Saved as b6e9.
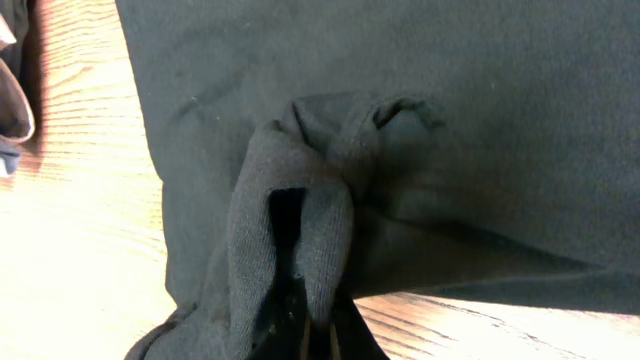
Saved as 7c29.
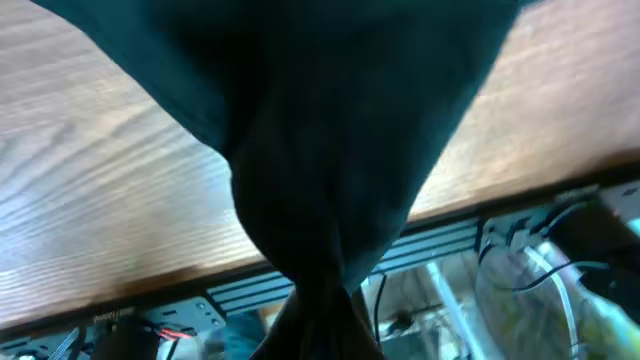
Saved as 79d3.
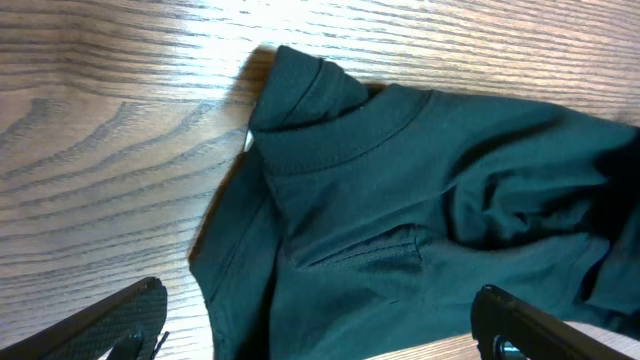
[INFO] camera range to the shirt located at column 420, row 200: 0.21 m
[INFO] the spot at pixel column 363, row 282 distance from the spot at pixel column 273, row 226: 0.08 m
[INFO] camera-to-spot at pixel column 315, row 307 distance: 0.21 m
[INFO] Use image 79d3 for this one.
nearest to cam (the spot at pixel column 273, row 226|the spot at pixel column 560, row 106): the spot at pixel column 273, row 226
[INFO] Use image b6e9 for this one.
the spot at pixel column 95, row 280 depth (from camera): 0.27 m
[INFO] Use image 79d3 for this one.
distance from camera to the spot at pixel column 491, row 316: 0.09 m
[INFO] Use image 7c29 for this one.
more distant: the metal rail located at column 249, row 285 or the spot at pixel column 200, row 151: the metal rail located at column 249, row 285
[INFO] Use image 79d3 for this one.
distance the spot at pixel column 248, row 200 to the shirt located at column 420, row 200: 0.11 m
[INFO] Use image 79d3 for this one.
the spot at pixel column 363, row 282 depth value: 0.22 m
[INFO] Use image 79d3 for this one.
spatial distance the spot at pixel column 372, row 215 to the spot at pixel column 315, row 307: 0.07 m
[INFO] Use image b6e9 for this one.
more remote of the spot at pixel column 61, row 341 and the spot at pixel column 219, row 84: the spot at pixel column 61, row 341
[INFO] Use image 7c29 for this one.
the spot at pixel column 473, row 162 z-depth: 0.31 m
